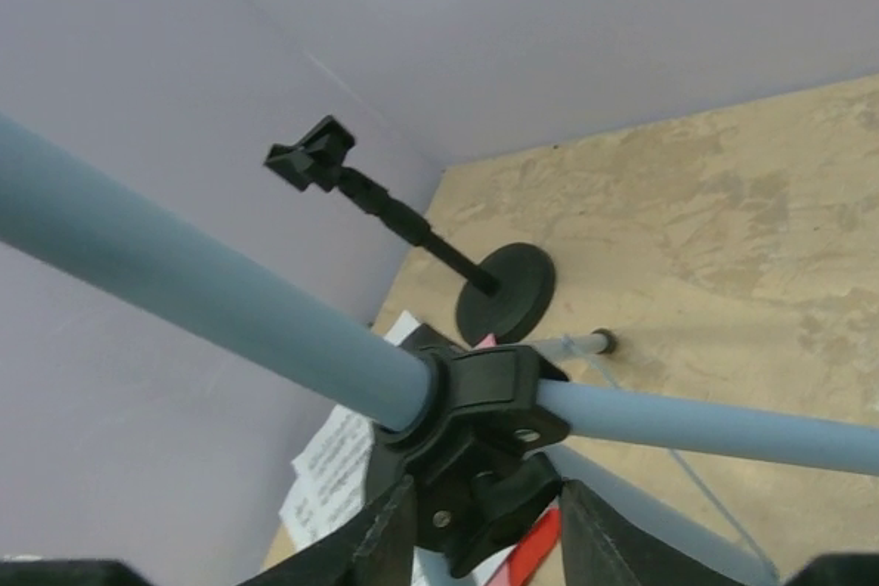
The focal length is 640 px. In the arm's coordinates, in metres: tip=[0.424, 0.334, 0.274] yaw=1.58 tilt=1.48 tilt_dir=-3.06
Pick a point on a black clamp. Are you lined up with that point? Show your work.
Black clamp: at (486, 489)
Going straight down, the gripper lands at: (495, 504)
Offset right in the picture ≈ -0.002 m
Offset up in the picture ≈ 0.003 m
Picture right, in the arm's axes = (cos(yaw), sin(yaw)) = (cos(1.58), sin(1.58)) = (-0.009, 1.000)
Picture up, in the arm's axes = (-sin(yaw), cos(yaw)) = (-1.000, -0.009)
Move = offset right × picture right + offset up × picture up = -0.002 × (-0.009, 1.000) + 0.003 × (-1.000, -0.009) = (-0.003, -0.002) m
Target = tip + move = (0.424, 0.334) + (-0.003, -0.002) = (0.421, 0.332) m
Length of the move = √((-0.003)² + (-0.002)²) = 0.004 m
Lined up (within 0.02 m)? 0.004 < 0.02, so yes
